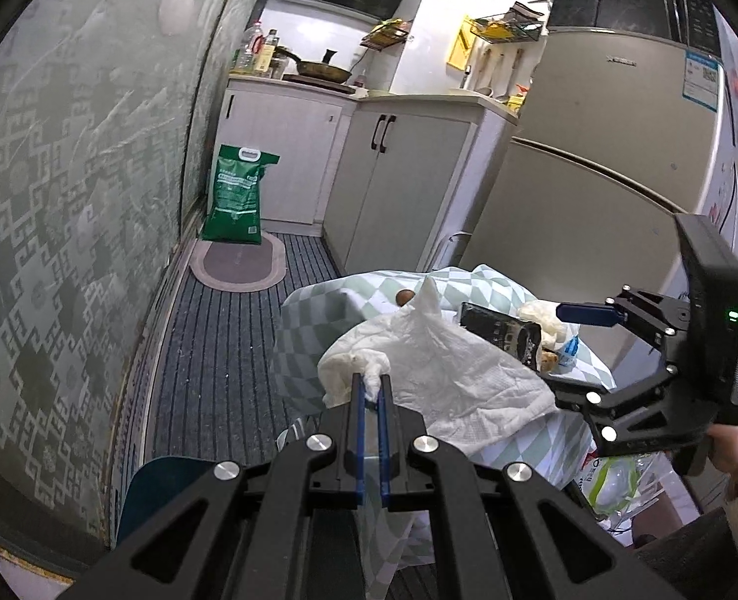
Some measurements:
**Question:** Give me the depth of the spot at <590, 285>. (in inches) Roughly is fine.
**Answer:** 15 inches.

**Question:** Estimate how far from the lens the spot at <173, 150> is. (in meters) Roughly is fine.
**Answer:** 0.57 meters.

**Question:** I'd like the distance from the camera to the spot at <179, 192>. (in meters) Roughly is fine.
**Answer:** 0.74 meters.

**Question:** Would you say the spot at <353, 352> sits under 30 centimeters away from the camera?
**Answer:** Yep.

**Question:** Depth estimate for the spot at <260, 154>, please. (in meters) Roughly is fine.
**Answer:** 1.15 meters.

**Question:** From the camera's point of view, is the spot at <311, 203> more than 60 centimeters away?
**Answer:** Yep.

